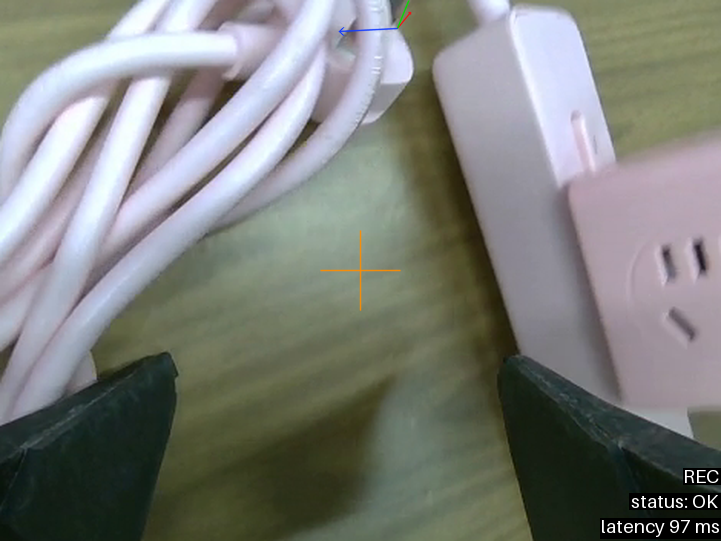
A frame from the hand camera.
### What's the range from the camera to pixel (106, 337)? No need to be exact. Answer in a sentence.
The distance from the camera to pixel (106, 337) comes out to 6 inches.

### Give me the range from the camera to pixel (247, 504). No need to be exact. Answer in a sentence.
The depth at pixel (247, 504) is 6 inches.

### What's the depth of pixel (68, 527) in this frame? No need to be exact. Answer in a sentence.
Seen from the camera, pixel (68, 527) lies at a depth of 4 inches.

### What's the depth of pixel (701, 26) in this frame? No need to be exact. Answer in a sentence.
The distance between the lens and pixel (701, 26) is 9 inches.

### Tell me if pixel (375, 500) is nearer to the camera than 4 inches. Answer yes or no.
no

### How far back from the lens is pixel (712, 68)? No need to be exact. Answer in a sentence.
The camera is separated from pixel (712, 68) by 9 inches.

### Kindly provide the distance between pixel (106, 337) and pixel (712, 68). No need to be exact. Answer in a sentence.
Measured in 3D, the distance from pixel (106, 337) to pixel (712, 68) is 9 inches.

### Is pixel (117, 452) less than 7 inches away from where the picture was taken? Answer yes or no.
yes

